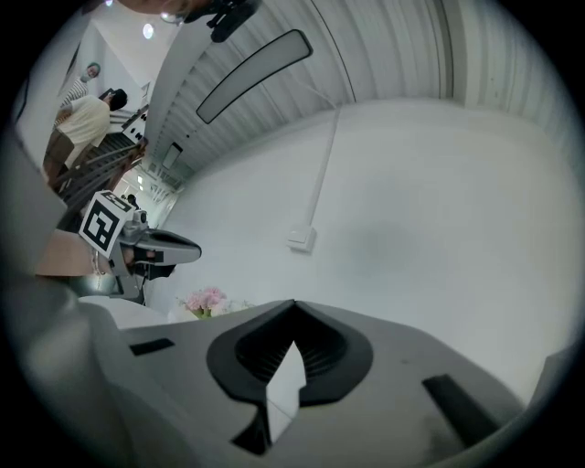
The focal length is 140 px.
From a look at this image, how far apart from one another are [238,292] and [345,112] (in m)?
1.378

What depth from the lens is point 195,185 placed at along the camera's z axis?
204.8 centimetres

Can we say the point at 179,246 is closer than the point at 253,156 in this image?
Yes

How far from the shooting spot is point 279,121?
1.284 metres

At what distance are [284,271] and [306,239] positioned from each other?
145 millimetres

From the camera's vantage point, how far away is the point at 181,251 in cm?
18.1

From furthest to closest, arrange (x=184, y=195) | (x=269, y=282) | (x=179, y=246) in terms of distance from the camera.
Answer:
(x=184, y=195), (x=269, y=282), (x=179, y=246)

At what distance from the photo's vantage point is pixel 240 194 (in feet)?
3.060

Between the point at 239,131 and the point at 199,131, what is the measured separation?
0.792m

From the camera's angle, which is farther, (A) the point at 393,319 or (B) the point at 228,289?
(B) the point at 228,289

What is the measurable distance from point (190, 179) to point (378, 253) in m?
3.715

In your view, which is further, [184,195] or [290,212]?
[184,195]

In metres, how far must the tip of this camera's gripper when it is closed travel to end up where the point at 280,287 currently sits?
0.399

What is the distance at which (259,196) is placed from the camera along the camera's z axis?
79.7cm

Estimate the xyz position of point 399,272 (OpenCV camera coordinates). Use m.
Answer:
(0.297, 0.115, 0.319)

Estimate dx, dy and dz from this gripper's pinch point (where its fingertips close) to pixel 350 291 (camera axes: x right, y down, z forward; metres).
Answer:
(0.173, 0.119, 0.257)

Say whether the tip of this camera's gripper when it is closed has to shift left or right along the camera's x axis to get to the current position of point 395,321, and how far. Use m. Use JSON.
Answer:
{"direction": "right", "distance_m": 0.273}

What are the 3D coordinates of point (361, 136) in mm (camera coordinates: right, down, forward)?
(377, -524, 626)

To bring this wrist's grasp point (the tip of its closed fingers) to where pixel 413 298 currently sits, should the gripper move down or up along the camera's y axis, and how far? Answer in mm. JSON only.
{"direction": "down", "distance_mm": 123}

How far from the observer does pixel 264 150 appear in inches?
44.51

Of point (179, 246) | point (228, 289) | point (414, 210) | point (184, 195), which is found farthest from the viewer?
point (184, 195)

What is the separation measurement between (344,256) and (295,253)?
0.177 meters

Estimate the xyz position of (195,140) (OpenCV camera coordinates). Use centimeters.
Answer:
(-169.5, -158.5, 183.1)

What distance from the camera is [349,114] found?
0.793 metres

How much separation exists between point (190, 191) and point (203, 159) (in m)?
0.810

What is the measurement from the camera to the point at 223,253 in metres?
0.725

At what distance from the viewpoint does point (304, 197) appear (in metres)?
0.612
